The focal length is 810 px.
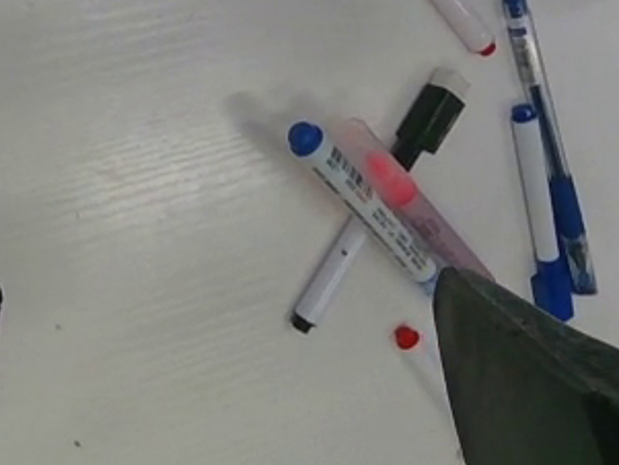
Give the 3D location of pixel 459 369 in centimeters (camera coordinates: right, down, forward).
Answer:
(2.5, 2.3, 13.9)

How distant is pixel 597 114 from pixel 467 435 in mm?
258

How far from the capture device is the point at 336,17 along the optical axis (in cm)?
27.7

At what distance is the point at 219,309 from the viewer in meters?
0.288

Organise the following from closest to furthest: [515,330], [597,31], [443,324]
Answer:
1. [515,330]
2. [443,324]
3. [597,31]

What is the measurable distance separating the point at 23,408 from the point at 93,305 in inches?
1.60

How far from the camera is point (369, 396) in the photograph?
0.339 meters

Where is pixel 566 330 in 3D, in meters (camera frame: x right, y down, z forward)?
(0.035, 0.013, 0.113)

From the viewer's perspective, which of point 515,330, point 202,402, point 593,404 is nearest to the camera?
point 593,404

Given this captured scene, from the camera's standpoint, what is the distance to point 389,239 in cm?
29.4

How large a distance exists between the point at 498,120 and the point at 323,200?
0.279 feet

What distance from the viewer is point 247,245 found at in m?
0.286

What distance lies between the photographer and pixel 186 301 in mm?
280

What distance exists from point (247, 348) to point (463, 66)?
0.135 metres

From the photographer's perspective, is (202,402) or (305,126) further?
(202,402)

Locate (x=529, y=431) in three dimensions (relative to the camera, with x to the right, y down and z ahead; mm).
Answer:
(28, 25, 107)

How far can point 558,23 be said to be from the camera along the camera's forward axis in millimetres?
331

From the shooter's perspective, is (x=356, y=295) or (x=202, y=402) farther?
(x=356, y=295)

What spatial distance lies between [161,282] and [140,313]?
0.041 feet

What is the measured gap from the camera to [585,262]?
0.371 meters

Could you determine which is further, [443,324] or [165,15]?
[165,15]

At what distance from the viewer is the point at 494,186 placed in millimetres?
339

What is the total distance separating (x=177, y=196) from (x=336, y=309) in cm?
8.4
